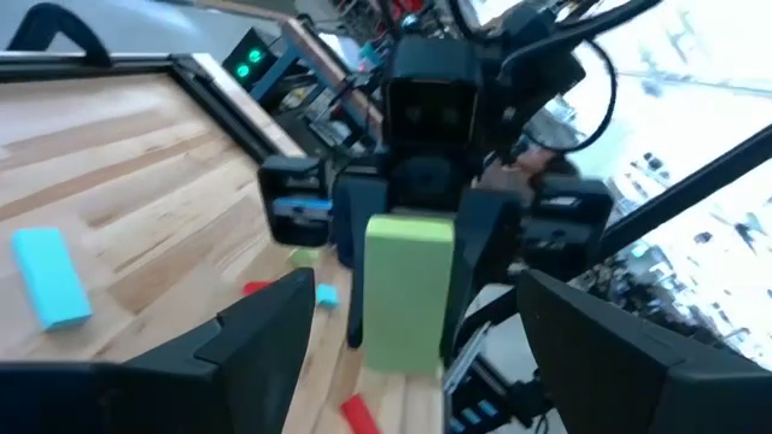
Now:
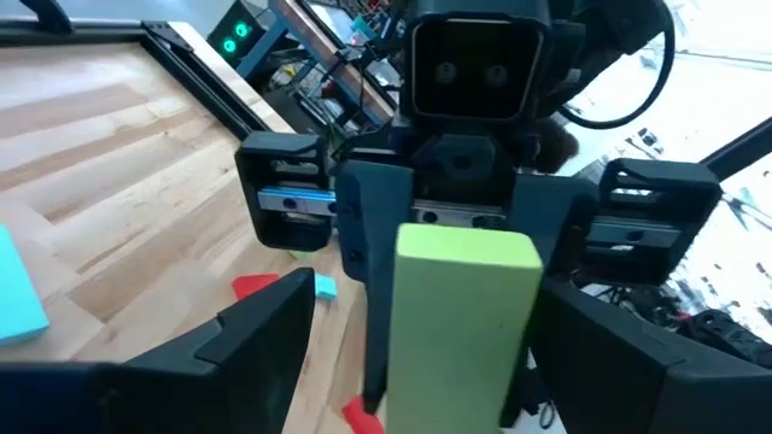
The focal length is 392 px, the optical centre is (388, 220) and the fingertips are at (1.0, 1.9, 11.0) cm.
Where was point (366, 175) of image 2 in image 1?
[354, 187]
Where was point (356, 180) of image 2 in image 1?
[347, 191]
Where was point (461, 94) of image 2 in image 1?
[425, 129]
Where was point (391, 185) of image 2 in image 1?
[372, 194]
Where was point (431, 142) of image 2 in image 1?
[403, 164]
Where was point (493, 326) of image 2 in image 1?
[432, 289]
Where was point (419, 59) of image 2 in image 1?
[392, 105]
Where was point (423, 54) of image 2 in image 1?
[395, 102]
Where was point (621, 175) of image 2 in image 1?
[544, 188]
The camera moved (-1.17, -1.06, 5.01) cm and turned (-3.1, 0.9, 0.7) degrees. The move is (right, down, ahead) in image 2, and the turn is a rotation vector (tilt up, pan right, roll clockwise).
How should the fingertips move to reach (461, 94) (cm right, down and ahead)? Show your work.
Match in image 1: (425, 129)
Lens distortion: small
With the camera's turn undone = (425, 129) rotated by (3.1, -0.9, -0.7) degrees = (418, 106)
Parallax in x = 418 - 461 = -43 px
Pixels from centre = 418 - 388 = 30 px
Depth = (focal length * move right - pixels from centre * move ahead) / parallax = (392 * (-1.17) - 30 * 5.01) / (-43) = (-458.64 - 150.3) / (-43) = -608.94 / (-43) = 14.2 cm
Right of the camera = (x - centre x) * depth / focal length = (461 - 388) * 14.2 / 392 = 2.6 cm
Down from the camera = (y - centre y) * depth / focal length = (94 - 220) * 14.2 / 392 = -4.6 cm
From the fingertips = (right, down, depth) - fingertips = (2.6, -4.6, 14.2) - (1.0, 1.9, 11.0) = (1.6, -6.5, 3.2) cm
Would the fingertips close on that exact spot? no
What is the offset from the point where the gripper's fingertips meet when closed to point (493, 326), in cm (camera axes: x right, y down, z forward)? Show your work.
Match in image 1: (432, 289)
Lens distortion: small
With the camera's turn undone = (432, 289) rotated by (3.1, -0.9, -0.7) degrees = (426, 267)
Parallax in x = 426 - 493 = -67 px
Pixels from centre = 426 - 388 = 38 px
Depth = (focal length * move right - pixels from centre * move ahead) / parallax = (392 * (-1.17) - 38 * 5.01) / (-67) = (-458.64 - 190.38) / (-67) = -649.02 / (-67) = 9.7 cm
Right of the camera = (x - centre x) * depth / focal length = (493 - 388) * 9.7 / 392 = 2.6 cm
Down from the camera = (y - centre y) * depth / focal length = (326 - 220) * 9.7 / 392 = 2.6 cm
From the fingertips = (right, down, depth) - fingertips = (2.6, 2.6, 9.7) - (1.0, 1.9, 11.0) = (1.6, 0.7, -1.3) cm
Would the fingertips close on that exact spot? yes
